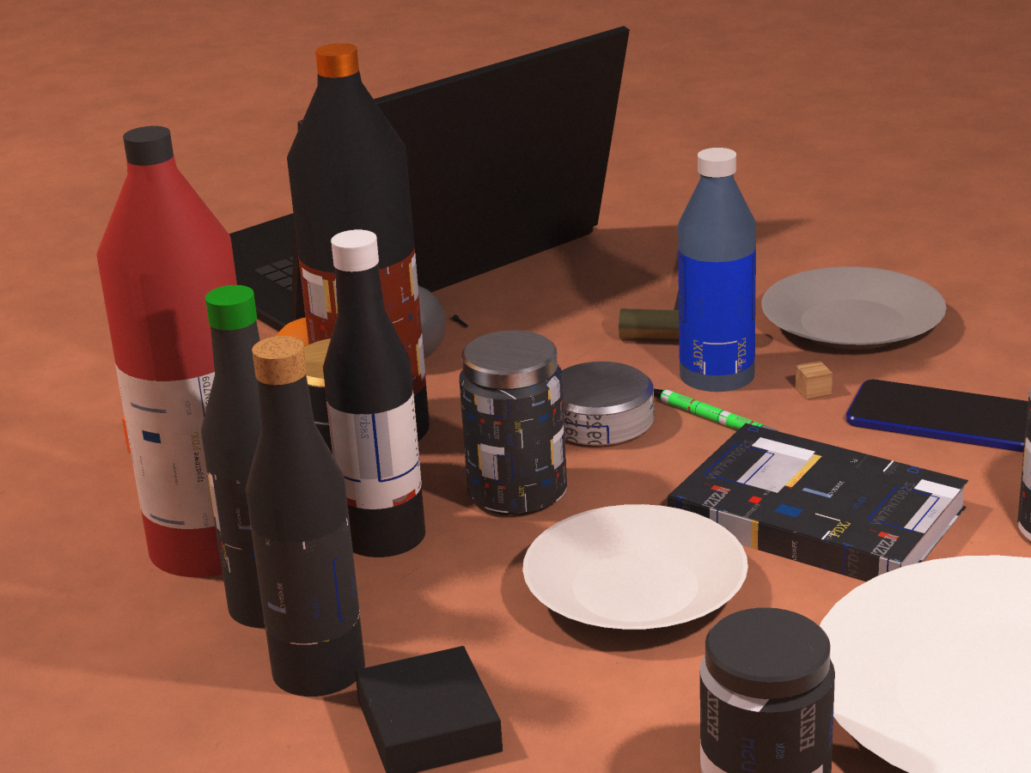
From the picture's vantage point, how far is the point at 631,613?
1.195 m

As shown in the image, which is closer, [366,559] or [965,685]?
[965,685]

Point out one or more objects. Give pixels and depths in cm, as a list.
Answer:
- bottle (165,344): 118.2 cm
- can (606,404): 138.7 cm

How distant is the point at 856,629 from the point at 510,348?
319 millimetres

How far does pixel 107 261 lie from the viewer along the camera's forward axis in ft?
3.844

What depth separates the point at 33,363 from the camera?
157.9 cm

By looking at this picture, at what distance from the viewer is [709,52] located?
7.390 ft

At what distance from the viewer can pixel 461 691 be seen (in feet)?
3.596

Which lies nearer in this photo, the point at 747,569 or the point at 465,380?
the point at 747,569

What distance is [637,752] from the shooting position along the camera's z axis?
107.6cm

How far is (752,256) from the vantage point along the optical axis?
56.22 inches

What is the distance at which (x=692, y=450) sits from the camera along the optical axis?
138.7cm

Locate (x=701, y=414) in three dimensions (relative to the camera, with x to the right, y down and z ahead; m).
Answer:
(0.146, 0.022, 1.427)

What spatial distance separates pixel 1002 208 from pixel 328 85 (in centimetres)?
77.3

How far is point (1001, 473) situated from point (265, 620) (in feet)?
1.828

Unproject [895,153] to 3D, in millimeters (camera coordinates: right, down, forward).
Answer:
(402, -247, 1916)

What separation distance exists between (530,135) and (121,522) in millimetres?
533
